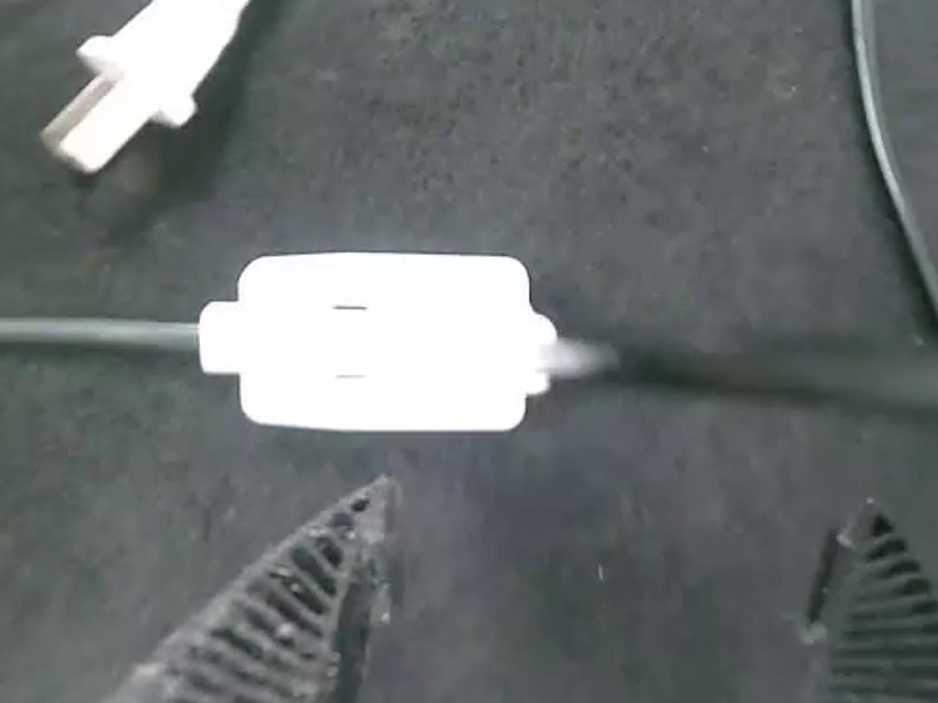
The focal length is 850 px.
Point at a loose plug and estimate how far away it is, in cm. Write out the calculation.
Position in the image: (151, 55)
Opposite edges: (135, 17), (195, 99)
Size in pixels = √((195 − 135)² + (99 − 17)²) = 102 px
Actual size ≈ 1.6 cm
Distance = focal length × actual size ÷ size in pixels = 850 × 1.6 ÷ 102 = 13.3 cm
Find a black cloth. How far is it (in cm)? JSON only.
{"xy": [641, 149], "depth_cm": 16.6}
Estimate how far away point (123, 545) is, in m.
0.163
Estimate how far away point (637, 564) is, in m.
0.176
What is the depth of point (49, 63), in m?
0.152
